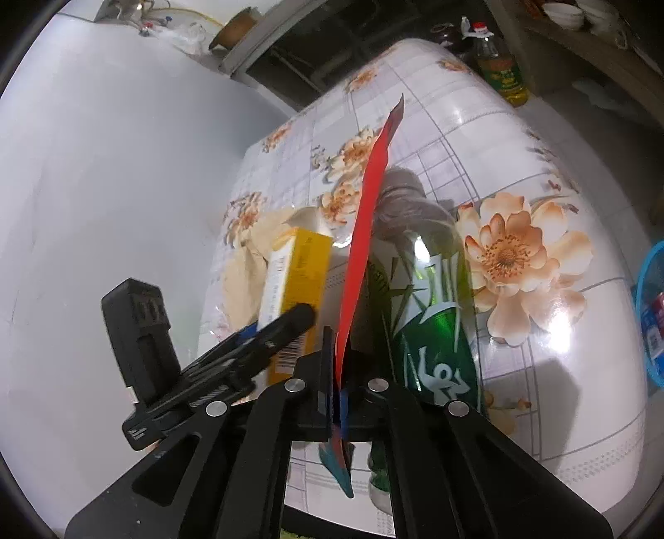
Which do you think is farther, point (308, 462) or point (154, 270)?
point (154, 270)

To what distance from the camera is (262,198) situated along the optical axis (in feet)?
1.543

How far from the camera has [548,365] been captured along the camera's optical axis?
0.341 ft

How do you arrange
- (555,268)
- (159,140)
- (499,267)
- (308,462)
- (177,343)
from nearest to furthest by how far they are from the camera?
(555,268), (499,267), (308,462), (177,343), (159,140)

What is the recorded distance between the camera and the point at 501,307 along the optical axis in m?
0.138

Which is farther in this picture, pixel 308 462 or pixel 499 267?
pixel 308 462

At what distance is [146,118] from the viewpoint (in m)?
0.447

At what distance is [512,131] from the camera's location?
0.552 ft

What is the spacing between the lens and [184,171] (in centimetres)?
53.5

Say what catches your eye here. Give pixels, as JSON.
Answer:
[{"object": "counter", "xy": [560, 415]}, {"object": "green plastic bottle", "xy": [432, 315]}, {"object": "red snack bag", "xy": [365, 249]}]

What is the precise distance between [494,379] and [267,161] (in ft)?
1.966

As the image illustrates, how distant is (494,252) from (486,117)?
0.507 ft

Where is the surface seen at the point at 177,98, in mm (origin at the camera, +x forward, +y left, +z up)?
(540, 506, 550)

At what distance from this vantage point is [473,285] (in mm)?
157

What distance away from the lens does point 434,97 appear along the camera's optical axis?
25.2cm

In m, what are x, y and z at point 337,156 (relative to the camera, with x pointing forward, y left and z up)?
(0.341, 0.001, 0.166)

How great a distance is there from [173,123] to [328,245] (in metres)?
0.706

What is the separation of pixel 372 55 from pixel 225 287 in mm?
1301
